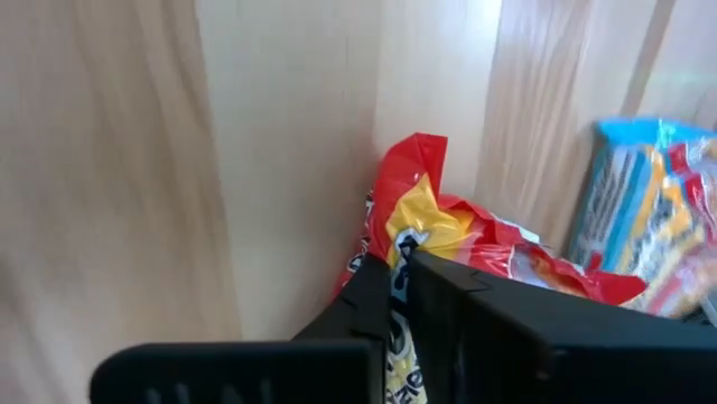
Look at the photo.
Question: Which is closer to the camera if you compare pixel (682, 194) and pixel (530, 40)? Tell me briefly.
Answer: Of pixel (530, 40) and pixel (682, 194), the one nearer the lens is pixel (530, 40).

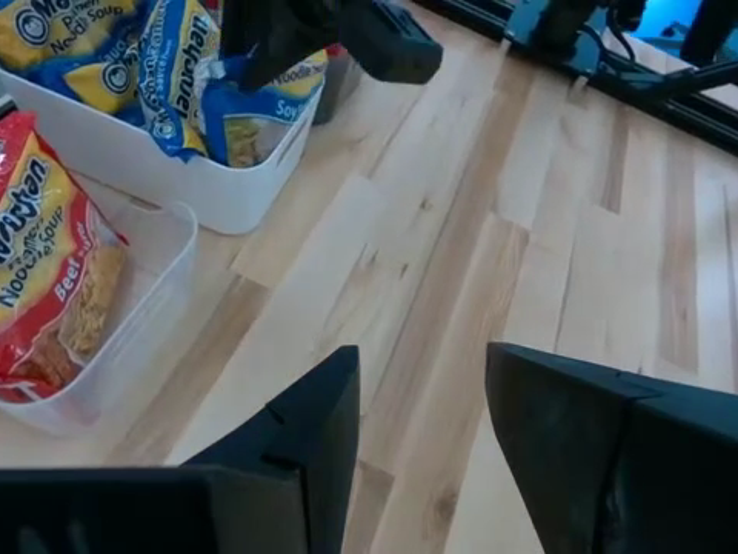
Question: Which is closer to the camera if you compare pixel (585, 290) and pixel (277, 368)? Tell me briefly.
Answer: Of pixel (277, 368) and pixel (585, 290), the one nearer the lens is pixel (277, 368).

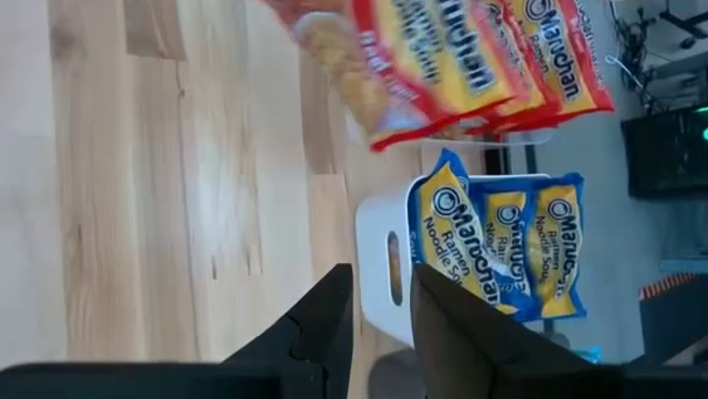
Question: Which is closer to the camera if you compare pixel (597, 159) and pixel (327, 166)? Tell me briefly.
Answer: Of pixel (327, 166) and pixel (597, 159), the one nearer the lens is pixel (327, 166).

